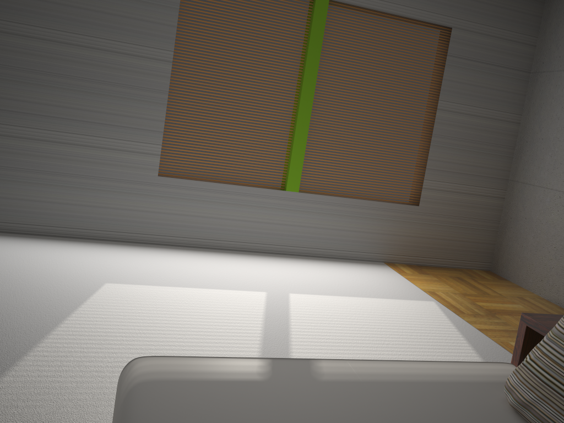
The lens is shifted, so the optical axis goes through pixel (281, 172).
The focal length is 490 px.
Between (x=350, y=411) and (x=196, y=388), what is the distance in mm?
476

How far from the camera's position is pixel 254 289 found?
153 inches

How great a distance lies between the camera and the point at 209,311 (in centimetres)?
333

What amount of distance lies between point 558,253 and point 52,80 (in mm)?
5028

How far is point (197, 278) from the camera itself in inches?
155

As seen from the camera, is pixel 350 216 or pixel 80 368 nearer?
pixel 80 368

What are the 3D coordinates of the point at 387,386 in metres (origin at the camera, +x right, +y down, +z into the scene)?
(0.36, 0.73, 1.67)

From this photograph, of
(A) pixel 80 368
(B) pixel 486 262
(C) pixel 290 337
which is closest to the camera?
(A) pixel 80 368

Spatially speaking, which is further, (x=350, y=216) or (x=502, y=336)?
(x=350, y=216)

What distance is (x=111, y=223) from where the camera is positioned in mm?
4553

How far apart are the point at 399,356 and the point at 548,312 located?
2.20 meters

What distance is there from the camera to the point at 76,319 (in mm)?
2926

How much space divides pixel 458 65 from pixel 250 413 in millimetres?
4685

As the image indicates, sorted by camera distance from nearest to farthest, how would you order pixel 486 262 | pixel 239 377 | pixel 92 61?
1. pixel 239 377
2. pixel 92 61
3. pixel 486 262

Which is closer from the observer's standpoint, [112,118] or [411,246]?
[112,118]

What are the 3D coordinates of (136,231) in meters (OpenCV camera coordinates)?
(-1.38, 0.55, 4.62)

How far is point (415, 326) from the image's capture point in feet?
11.9

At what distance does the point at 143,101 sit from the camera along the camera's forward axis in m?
4.47

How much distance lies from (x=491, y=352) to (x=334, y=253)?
2035 millimetres

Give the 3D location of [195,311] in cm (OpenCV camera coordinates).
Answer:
(-58, 94, 330)

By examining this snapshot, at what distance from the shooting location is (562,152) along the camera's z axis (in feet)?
16.1

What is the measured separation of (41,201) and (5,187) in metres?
0.32

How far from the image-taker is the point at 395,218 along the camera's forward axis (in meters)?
5.29
